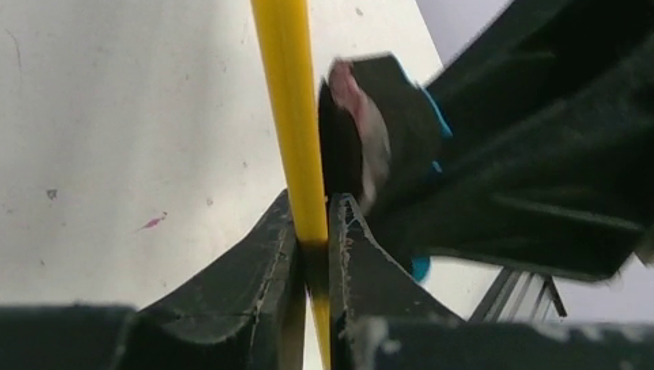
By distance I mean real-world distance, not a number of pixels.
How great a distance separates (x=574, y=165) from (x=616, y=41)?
44mm

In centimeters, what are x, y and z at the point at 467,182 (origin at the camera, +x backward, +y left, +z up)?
(-14.9, -3.6, 0.1)

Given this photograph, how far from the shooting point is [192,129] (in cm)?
34.5

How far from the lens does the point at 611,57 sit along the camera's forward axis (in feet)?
0.550

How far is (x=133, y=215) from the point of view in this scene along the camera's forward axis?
0.294 metres

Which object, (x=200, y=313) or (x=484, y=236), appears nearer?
(x=200, y=313)

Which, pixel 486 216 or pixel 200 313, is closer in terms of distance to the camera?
pixel 200 313

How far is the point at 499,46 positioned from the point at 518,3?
0.047ft

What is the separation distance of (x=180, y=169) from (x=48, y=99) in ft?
0.260

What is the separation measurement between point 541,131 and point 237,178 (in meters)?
0.243

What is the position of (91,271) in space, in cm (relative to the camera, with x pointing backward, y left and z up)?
(-26.7, 10.5, -3.8)

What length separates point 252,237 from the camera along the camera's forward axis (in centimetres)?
11.2

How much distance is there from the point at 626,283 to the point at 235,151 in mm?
596

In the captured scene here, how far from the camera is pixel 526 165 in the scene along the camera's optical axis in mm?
146

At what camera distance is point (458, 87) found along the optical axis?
0.538 ft

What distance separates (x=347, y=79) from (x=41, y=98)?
0.186 metres

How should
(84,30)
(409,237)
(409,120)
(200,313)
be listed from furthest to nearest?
(84,30), (409,237), (409,120), (200,313)

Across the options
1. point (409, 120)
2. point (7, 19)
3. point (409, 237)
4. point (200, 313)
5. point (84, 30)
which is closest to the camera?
point (200, 313)

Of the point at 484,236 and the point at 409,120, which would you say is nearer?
the point at 409,120

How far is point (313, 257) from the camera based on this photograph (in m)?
0.118

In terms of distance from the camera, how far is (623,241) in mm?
168

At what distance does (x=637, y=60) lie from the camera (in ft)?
0.451

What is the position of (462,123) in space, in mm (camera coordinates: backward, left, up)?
(-169, -39, 18)
